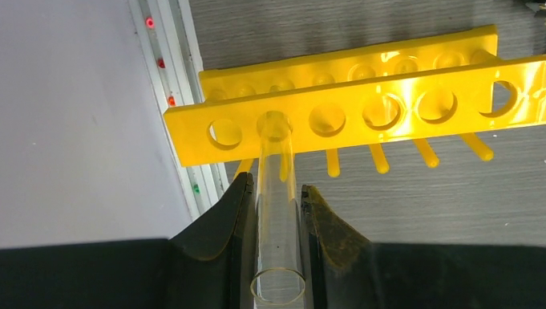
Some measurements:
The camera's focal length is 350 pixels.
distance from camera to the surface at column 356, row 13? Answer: I'd estimate 25.7 cm.
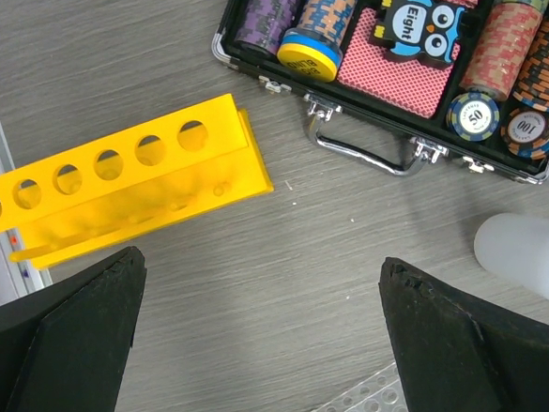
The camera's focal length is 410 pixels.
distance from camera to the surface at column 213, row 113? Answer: I'd estimate 28.1 cm.
